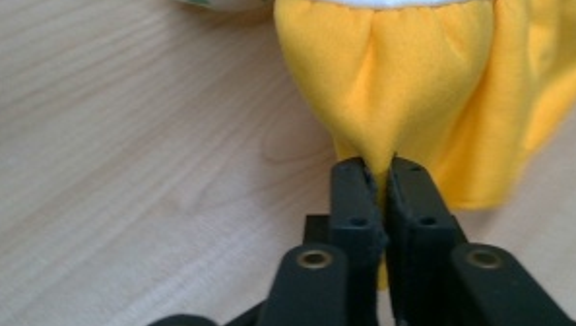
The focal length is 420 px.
[request] Where along the depth axis is pixel column 489, row 274, counting from the camera?
[a] 8.1 inches
[b] 2.5 inches
[c] 4.5 inches
[d] 1.4 inches
[reply] b
[request] which one closer to camera, pixel column 6, row 216 or pixel column 555, row 198?
[a] pixel column 555, row 198
[b] pixel column 6, row 216
[reply] b
[request] camera to pixel column 553, row 22 distance pls
[a] 5.5 inches
[b] 26.3 inches
[c] 12.0 inches
[reply] a
[request] distance pixel column 220, row 183 and pixel column 489, row 274
[a] 3.9 inches
[b] 6.5 inches
[reply] a
[request] Distance from camera to pixel column 280, row 224: does it exceed 2.6 inches?
[a] Yes
[b] No
[reply] a
